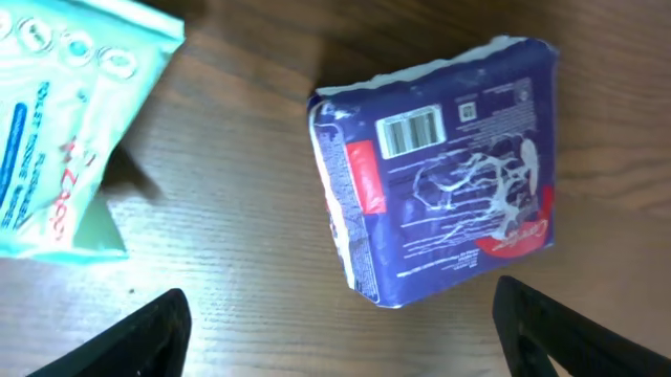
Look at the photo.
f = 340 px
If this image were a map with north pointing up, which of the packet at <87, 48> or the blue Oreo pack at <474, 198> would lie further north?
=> The packet
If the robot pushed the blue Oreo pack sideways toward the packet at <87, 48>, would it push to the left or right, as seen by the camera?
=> Left
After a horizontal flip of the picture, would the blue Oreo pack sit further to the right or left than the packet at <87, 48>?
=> Left
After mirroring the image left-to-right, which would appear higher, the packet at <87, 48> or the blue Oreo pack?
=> The packet
